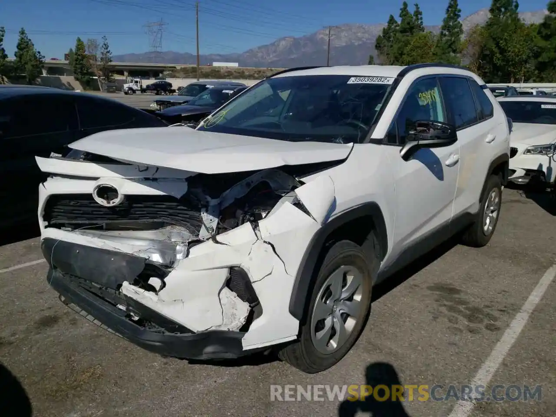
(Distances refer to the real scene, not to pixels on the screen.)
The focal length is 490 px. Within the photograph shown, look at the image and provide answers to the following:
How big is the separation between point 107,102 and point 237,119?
290 centimetres

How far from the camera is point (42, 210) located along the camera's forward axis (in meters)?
3.00

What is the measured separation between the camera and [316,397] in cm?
281

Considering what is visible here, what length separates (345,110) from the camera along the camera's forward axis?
11.7 feet

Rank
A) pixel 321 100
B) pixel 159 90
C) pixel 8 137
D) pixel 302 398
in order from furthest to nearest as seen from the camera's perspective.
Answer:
pixel 159 90, pixel 8 137, pixel 321 100, pixel 302 398

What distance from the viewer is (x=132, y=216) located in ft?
9.12

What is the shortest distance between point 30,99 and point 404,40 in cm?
6454

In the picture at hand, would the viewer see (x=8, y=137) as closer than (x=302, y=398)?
No

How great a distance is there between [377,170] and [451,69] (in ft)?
6.75

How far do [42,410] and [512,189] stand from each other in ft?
27.3

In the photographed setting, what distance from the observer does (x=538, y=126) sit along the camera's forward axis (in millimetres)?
8656

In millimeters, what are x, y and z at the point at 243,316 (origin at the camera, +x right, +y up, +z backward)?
(-170, -539, -2420)

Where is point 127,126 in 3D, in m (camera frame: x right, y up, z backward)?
(-1.91, 1.04, -6.18)

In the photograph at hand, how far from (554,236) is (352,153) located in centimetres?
427

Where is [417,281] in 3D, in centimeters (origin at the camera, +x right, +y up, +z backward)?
(128, -67, -447)

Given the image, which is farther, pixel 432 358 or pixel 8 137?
pixel 8 137

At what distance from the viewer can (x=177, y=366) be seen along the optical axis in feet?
10.1

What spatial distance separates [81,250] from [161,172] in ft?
2.03

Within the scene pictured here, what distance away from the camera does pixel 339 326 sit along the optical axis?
300cm

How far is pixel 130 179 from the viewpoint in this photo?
274cm

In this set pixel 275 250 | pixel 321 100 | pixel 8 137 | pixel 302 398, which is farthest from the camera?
pixel 8 137

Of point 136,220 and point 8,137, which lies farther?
point 8,137

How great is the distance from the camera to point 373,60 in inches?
3007
